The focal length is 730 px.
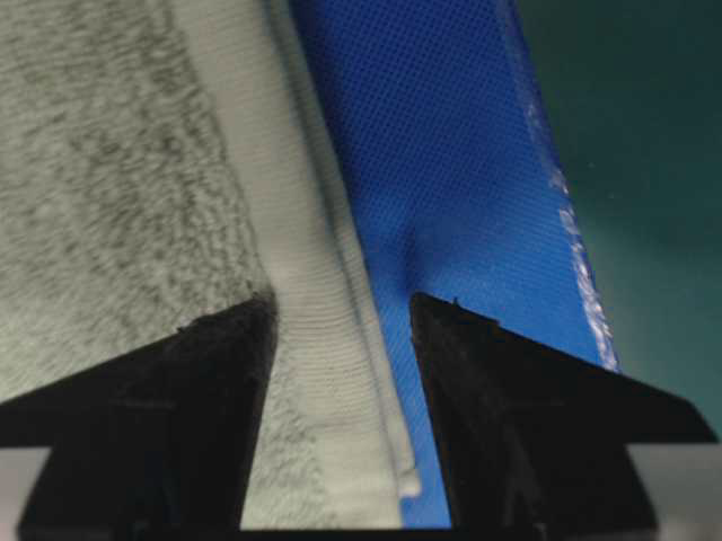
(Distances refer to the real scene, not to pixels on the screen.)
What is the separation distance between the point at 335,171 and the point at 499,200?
0.04 m

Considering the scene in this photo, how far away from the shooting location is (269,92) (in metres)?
0.14

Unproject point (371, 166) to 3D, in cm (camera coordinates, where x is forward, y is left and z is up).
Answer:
(15.1, -0.3, 2.4)

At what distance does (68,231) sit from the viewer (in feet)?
0.48

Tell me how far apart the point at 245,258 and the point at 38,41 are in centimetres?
6.1

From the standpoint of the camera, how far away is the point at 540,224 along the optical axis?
0.16m

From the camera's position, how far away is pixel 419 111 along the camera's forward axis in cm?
14.8

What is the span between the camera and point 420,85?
0.479ft

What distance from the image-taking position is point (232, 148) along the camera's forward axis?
14.1 centimetres

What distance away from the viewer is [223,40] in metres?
0.13

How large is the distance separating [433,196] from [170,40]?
6.0 cm

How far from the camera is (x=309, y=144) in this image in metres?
0.14

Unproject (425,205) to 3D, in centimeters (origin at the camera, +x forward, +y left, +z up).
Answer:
(15.5, -1.5, 1.6)

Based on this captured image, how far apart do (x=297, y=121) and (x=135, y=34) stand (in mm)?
33

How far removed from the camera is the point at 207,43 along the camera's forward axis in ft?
0.44

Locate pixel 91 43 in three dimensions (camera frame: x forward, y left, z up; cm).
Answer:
(13.4, 4.8, 4.3)

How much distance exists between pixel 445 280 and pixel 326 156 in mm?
38
